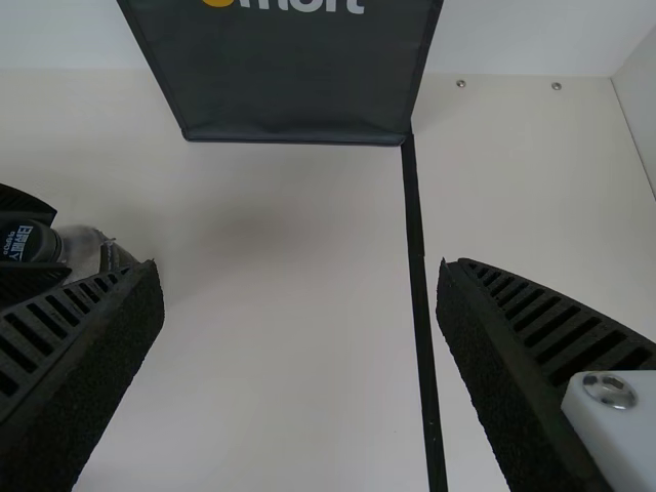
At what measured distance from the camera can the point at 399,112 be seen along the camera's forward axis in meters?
0.486

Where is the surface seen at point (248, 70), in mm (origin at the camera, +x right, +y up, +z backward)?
(-86, 188, -431)

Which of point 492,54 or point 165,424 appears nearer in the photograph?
point 165,424

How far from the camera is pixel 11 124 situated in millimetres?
540

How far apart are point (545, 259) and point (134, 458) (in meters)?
0.485

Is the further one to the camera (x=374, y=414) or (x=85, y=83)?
(x=85, y=83)

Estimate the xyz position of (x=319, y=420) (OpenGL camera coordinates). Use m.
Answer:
(-0.009, -0.172, -0.394)

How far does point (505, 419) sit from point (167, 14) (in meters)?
0.426

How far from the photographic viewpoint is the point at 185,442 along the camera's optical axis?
1.260ft

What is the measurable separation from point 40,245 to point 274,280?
0.226 m

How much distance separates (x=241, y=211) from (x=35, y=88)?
14.52 inches

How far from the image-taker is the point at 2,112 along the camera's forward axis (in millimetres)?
548

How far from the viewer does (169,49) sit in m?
0.406

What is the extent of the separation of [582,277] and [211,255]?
1.408ft

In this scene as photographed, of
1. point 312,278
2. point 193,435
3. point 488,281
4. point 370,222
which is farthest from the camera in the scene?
point 370,222

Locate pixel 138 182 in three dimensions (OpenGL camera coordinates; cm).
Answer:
(-23.9, 7.9, -50.5)

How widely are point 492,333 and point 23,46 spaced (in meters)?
0.718

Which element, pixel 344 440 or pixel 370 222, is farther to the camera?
pixel 370 222

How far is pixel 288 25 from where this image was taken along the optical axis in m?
0.380

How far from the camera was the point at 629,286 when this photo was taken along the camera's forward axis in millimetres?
458

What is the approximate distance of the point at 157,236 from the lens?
0.474 metres

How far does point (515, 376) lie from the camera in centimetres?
7.2

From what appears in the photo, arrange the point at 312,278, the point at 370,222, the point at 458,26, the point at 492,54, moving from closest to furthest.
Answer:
the point at 312,278
the point at 370,222
the point at 458,26
the point at 492,54
